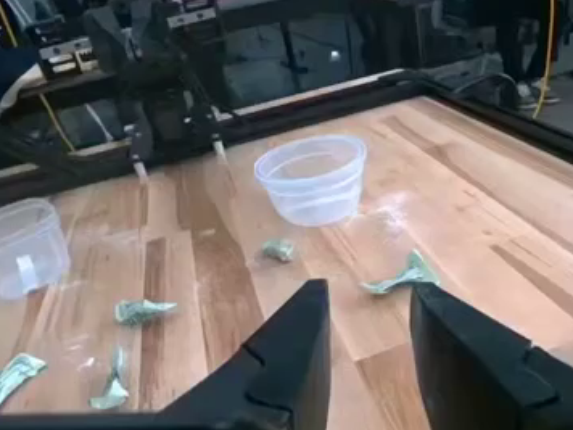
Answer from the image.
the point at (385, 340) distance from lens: 32.6 cm
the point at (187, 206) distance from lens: 57.6 cm
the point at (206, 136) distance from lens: 71.0 cm
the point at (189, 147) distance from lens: 71.4 cm
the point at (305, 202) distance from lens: 45.8 cm
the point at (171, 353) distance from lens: 36.3 cm
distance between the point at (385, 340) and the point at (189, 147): 46.6 cm
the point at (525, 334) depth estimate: 30.2 cm
